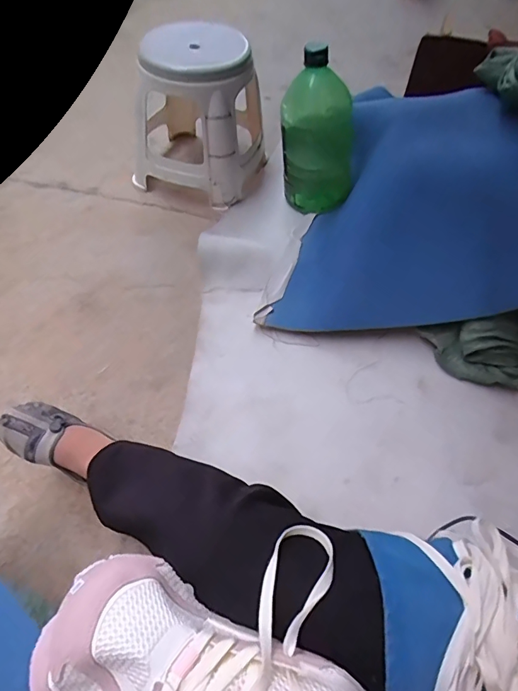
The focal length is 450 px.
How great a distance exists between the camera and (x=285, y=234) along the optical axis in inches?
42.14

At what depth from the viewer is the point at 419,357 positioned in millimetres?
865

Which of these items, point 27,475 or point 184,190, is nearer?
point 27,475

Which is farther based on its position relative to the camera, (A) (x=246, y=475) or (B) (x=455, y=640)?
(A) (x=246, y=475)

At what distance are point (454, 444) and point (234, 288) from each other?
1.738 ft

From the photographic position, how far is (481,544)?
13.71 inches

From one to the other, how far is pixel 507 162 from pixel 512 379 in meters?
0.518

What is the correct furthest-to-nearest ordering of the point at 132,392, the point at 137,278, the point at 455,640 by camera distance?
the point at 137,278
the point at 132,392
the point at 455,640

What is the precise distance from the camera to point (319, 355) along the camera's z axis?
0.872 m

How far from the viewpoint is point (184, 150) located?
4.279 feet

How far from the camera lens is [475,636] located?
0.292 meters

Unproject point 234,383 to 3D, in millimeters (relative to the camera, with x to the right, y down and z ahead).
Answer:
(-46, 69, 831)

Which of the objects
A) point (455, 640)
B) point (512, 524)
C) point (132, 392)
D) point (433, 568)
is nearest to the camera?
point (455, 640)

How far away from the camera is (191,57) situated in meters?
1.026

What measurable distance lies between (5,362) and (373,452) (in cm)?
70.8

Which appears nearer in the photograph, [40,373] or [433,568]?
[433,568]

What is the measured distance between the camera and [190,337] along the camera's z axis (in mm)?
919

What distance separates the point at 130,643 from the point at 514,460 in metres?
0.723

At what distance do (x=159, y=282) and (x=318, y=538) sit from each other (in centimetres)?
77.9

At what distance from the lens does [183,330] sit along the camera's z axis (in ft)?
3.058

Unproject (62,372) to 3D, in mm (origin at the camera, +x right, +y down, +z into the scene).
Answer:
(-374, 52, 853)

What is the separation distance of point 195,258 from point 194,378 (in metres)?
0.331

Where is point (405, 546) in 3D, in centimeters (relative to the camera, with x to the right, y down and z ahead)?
(11.4, 15.7, 35.1)
